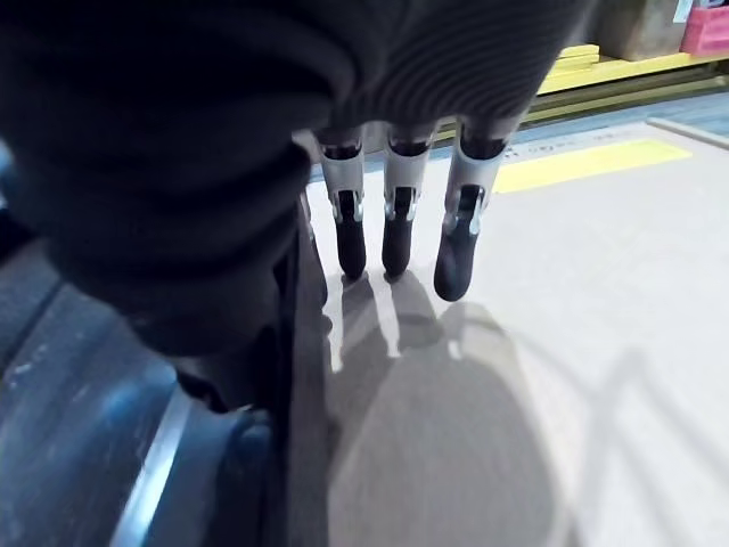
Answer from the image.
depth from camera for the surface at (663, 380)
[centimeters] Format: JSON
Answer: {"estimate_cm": 10.7}
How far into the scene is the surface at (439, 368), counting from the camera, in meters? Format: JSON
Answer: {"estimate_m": 0.122}
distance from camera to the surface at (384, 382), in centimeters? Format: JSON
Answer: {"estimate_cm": 12.0}
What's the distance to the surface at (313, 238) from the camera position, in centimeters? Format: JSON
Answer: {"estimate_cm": 13.0}
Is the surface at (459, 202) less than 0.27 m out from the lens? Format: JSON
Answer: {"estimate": true}
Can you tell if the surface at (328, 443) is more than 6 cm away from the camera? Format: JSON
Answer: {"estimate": true}
